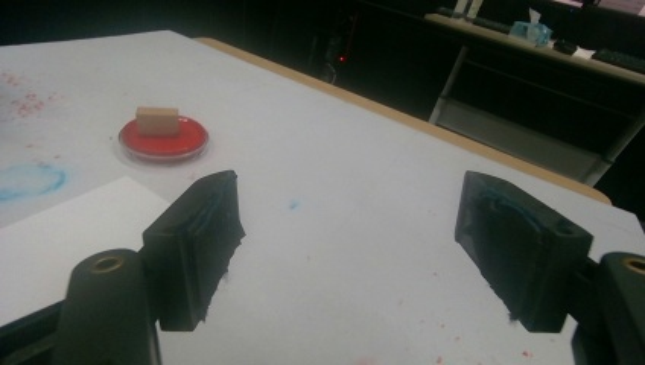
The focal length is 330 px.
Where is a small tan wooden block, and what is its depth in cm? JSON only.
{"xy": [157, 119], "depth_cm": 30.4}
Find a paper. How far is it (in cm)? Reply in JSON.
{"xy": [98, 224], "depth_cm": 23.3}
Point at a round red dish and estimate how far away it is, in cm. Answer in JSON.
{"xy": [165, 148], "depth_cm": 30.0}
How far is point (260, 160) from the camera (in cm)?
33.9
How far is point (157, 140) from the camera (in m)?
0.308
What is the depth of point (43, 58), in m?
0.428
